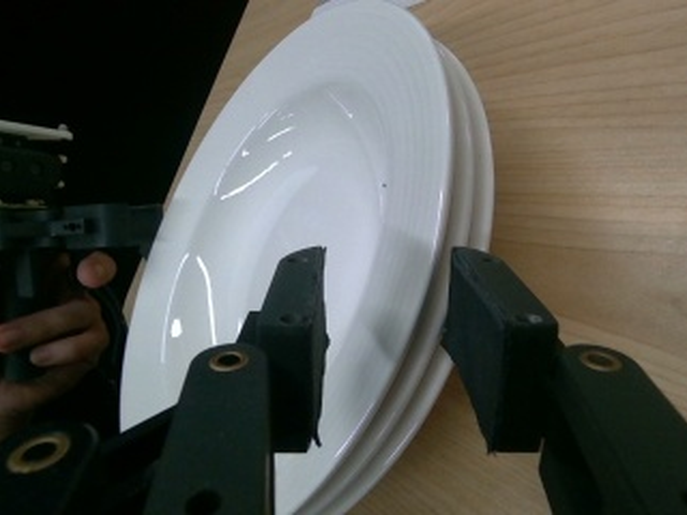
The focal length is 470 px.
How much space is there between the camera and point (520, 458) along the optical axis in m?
0.133

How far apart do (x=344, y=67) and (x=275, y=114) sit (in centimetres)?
5.6

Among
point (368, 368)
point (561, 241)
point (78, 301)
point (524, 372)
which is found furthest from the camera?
point (78, 301)

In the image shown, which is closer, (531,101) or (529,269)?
(529,269)

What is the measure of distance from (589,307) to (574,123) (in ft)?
0.209

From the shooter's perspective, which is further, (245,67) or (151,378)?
(245,67)

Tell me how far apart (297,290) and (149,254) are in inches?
8.44

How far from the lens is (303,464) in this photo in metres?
0.128

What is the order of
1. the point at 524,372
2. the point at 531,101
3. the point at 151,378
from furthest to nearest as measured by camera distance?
the point at 151,378 → the point at 531,101 → the point at 524,372

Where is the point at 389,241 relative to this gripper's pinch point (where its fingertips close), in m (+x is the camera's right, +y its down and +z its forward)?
(0.003, -0.011, 0.021)

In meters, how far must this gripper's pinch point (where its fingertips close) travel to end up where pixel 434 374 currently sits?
0.030

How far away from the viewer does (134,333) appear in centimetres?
25.5

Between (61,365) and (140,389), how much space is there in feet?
0.321

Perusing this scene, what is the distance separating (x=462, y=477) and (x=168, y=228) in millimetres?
204

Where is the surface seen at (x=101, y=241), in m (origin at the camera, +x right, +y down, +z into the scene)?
(-0.126, -0.008, 0.245)

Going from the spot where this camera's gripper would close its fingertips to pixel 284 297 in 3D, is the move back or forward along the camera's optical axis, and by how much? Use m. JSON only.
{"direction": "back", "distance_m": 0.031}

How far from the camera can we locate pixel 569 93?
0.522ft

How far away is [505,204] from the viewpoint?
16.5cm

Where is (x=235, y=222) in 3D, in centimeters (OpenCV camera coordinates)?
(-5.8, -1.9, 25.3)

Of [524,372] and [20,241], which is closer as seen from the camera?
[524,372]

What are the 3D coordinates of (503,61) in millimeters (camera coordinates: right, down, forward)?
(65, -80, 188)

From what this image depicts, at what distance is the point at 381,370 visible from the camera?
0.118 m

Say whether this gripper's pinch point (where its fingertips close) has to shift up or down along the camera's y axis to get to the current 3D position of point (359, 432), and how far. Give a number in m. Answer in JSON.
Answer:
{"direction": "down", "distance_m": 0.037}

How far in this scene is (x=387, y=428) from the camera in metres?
0.119

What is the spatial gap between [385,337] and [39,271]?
23.0cm

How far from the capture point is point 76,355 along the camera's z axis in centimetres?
29.7

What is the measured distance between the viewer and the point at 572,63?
0.531ft
